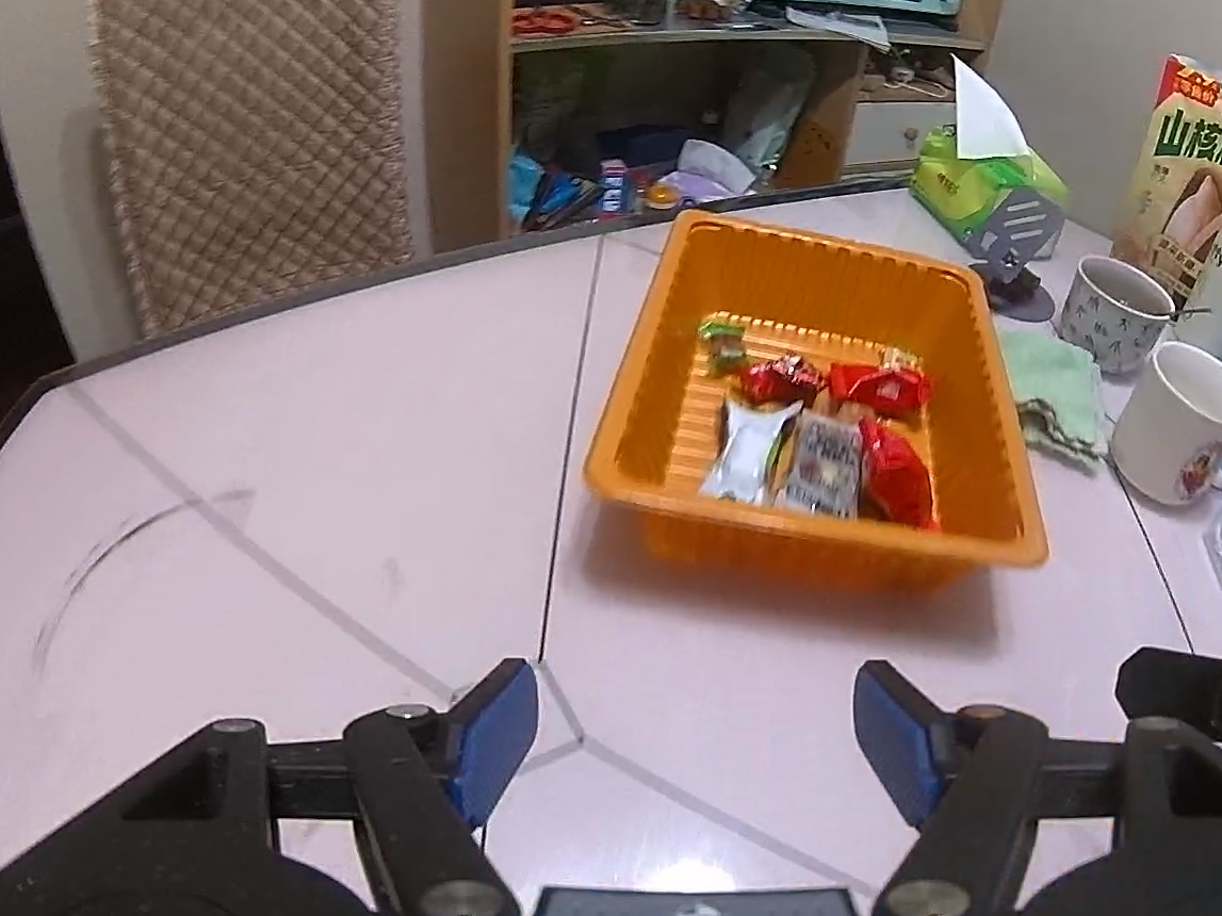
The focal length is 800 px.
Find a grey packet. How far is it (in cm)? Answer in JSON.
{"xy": [825, 468], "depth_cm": 42.5}
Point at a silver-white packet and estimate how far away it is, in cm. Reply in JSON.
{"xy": [750, 446], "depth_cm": 42.7}
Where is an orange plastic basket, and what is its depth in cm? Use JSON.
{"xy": [662, 361], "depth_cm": 43.6}
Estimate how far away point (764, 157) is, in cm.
129.8
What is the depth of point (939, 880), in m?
0.063
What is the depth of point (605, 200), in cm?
119.9
